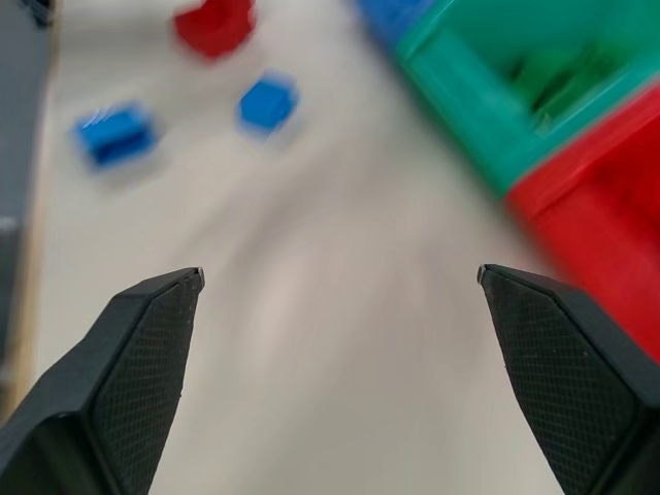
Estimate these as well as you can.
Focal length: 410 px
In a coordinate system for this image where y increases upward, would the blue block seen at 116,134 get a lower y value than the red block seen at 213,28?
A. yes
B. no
A
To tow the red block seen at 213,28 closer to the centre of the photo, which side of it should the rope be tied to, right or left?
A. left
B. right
B
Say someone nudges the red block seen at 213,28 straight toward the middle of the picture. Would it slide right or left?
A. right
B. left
A
